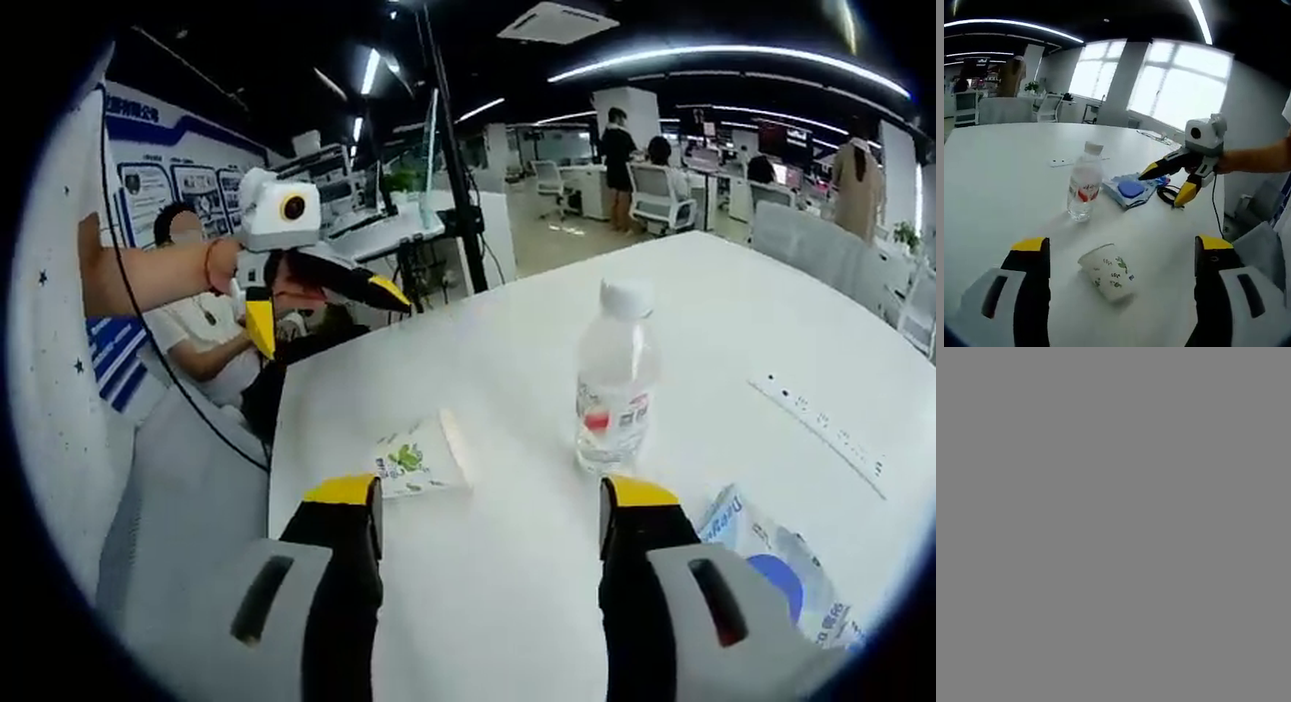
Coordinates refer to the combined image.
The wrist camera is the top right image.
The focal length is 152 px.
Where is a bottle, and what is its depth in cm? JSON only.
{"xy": [1084, 181], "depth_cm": 26.6}
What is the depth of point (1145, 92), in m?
2.73
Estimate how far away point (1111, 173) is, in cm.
57.8
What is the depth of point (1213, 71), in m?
1.85
